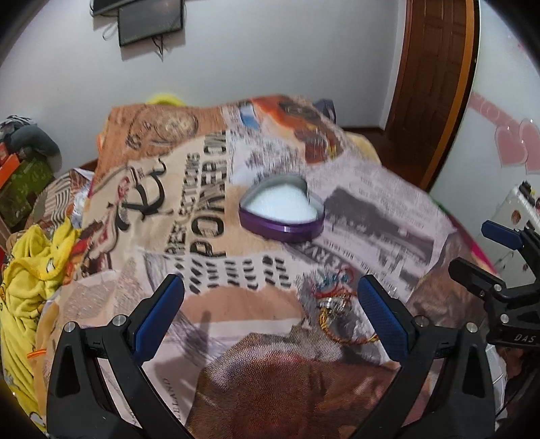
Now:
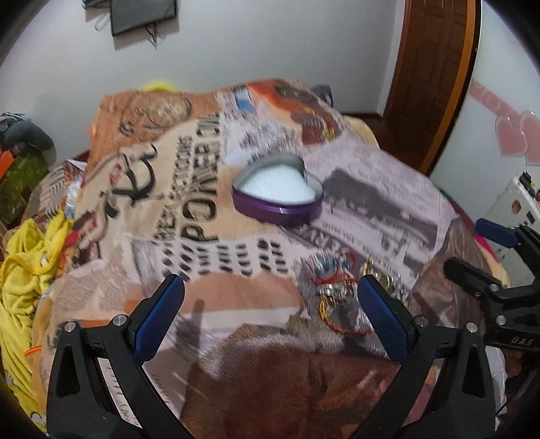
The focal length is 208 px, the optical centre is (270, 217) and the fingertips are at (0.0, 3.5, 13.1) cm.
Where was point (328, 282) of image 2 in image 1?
[328, 296]
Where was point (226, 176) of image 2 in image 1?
[234, 194]
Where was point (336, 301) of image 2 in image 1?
[335, 313]
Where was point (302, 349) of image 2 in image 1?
[303, 356]
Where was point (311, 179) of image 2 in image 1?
[313, 199]
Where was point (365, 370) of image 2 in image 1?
[361, 376]
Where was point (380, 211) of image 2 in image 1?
[379, 228]
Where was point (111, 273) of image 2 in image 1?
[124, 283]
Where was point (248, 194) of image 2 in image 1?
[254, 213]
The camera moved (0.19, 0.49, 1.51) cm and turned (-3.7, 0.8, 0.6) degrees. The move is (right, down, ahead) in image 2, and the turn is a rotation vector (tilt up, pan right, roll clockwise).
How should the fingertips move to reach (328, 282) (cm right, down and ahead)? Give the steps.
In image 1: (328, 296)
Lens distortion: small
Corrected for the turn = (328, 296) rotated by (3.7, -0.8, -0.6) degrees = (324, 280)
Parallax in x = 324 - 328 = -4 px, too small to triangulate
Depth by eye ≈ 17.6 cm
Right of the camera ≈ 5.2 cm
Down from the camera ≈ 5.8 cm
From the fingertips = (right, down, depth) - fingertips = (5.2, 5.8, 17.6) - (0.0, 3.5, 13.1) = (5.2, 2.3, 4.5) cm
Between the fingers? no
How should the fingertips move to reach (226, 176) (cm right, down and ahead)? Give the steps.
In image 1: (234, 194)
Lens distortion: small
Corrected for the turn = (234, 194) rotated by (3.7, -0.8, -0.6) degrees = (230, 181)
Parallax in y = 181 - 176 = 5 px, too small to triangulate
Depth by eye ≈ 25.3 cm
Right of the camera ≈ -5.5 cm
Down from the camera ≈ -5.2 cm
From the fingertips = (right, down, depth) - fingertips = (-5.5, -5.2, 25.3) - (0.0, 3.5, 13.1) = (-5.5, -8.7, 12.2) cm
Between the fingers? no
